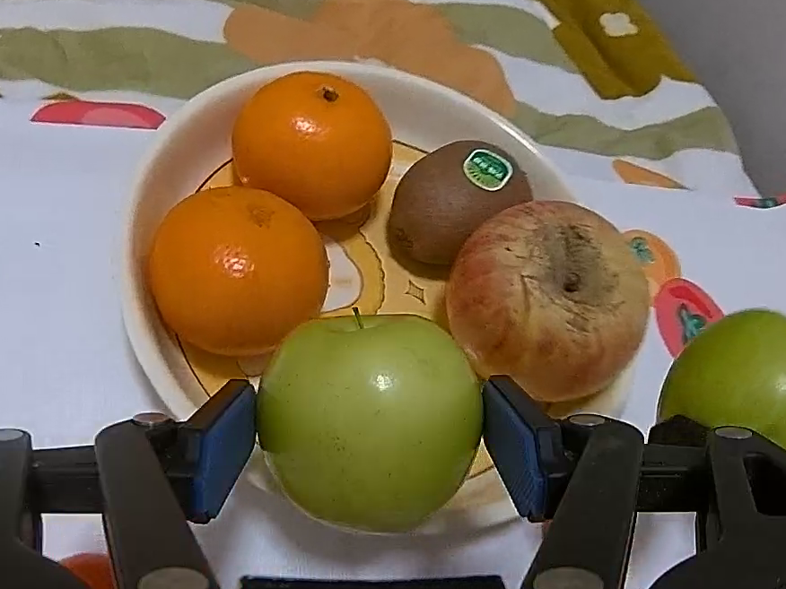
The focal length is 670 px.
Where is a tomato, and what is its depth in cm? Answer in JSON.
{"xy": [682, 305], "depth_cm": 31.8}
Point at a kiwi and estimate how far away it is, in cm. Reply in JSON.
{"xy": [462, 183], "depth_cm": 25.3}
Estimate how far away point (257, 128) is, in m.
0.24
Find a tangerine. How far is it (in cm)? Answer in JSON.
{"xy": [313, 139], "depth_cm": 23.7}
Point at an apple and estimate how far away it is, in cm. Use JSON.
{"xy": [368, 405], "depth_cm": 13.1}
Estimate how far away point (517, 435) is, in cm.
12.2
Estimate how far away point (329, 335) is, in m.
0.14
